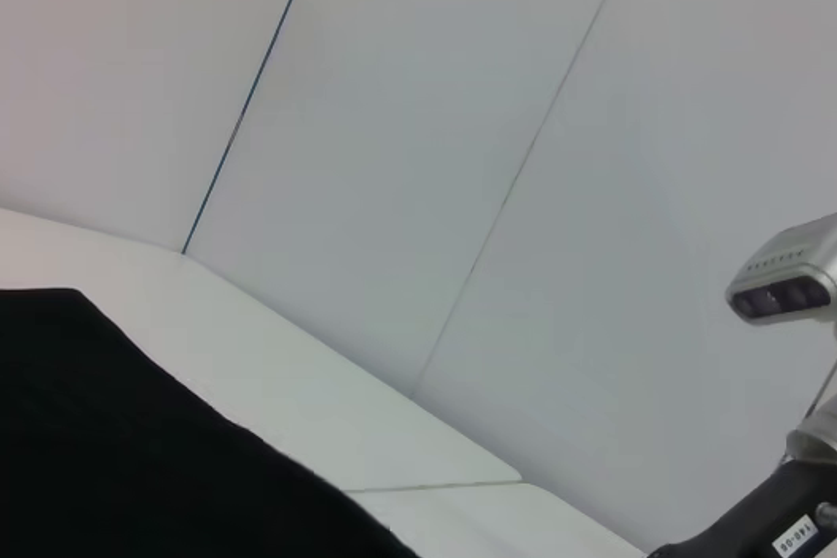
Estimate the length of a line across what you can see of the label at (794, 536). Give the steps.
True span ≈ 2.5 cm
Edges: (778, 551), (812, 522)
Span in pixels = √((812 − 778)² + (551 − 522)²) = 45 px
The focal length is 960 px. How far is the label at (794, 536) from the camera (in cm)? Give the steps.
Depth = focal length × true span ÷ span in pixels = 960 × 2.5 ÷ 45 = 53.3 cm
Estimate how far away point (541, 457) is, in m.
1.05
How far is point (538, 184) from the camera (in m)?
1.06
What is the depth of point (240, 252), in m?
1.24
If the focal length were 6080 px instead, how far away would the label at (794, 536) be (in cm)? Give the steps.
Depth = focal length × true span ÷ span in pixels = 6080 × 2.5 ÷ 45 = 337.8 cm
